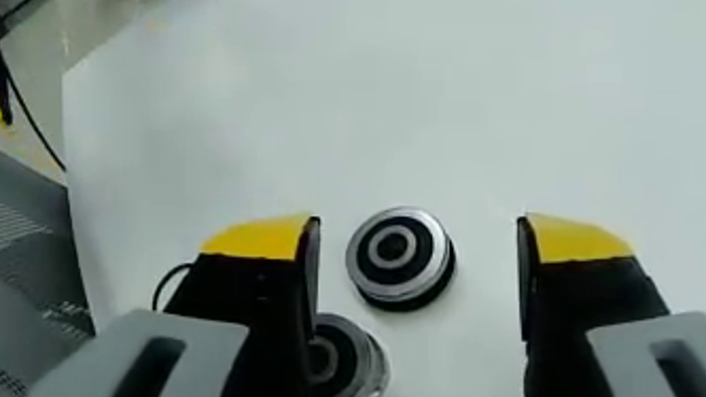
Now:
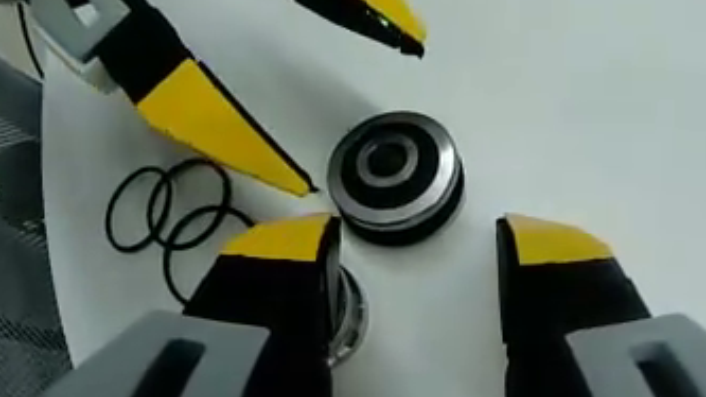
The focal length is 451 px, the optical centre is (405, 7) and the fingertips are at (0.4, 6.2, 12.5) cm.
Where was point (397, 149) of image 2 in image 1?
[399, 238]
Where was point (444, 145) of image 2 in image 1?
[436, 232]
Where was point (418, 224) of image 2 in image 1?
[422, 293]
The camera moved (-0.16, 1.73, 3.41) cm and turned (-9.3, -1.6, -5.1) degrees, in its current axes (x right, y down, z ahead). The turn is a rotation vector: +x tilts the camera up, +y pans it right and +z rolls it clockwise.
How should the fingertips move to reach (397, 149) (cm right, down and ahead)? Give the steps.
In image 1: (399, 238)
Lens distortion: too large to triangulate
Depth by eye ≈ 13.3 cm
Right of the camera = (x − centre x) × depth ÷ focal length = (397 − 405) × 13.3 ÷ 451 = -0.2 cm
Down from the camera = (y − centre y) × depth ÷ focal length = (149 − 7) × 13.3 ÷ 451 = 4.2 cm
Offset = (right, down, depth) − fingertips = (-0.2, 4.2, 13.3) − (0.4, 6.2, 12.5) = (-0.6, -2.0, 0.8) cm
Between the fingers? no
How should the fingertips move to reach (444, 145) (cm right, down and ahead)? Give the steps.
In image 1: (436, 232)
Lens distortion: large, but it has little effect on this depth
With the camera's turn undone = (436, 232) rotated by (9.3, 1.6, 5.1) degrees = (431, 149)
Parallax in x = 431 − 444 = -13 px
Pixels from centre = 431 − 405 = 26 px
Depth = (focal length × move right − pixels from centre × move ahead) ÷ parallax = (451 × (-0.16) − 26 × 3.41) ÷ (-13) = (-72.16 − 88.66) ÷ (-13) = -160.82 ÷ (-13) = 12.4 cm
Right of the camera = (x − centre x) × depth ÷ focal length = (444 − 405) × 12.4 ÷ 451 = 1.1 cm
Down from the camera = (y − centre y) × depth ÷ focal length = (145 − 7) × 12.4 ÷ 451 = 3.8 cm
Offset = (right, down, depth) − fingertips = (1.1, 3.8, 12.4) − (0.4, 6.2, 12.5) = (0.7, -2.4, -0.1) cm
Between the fingers? no
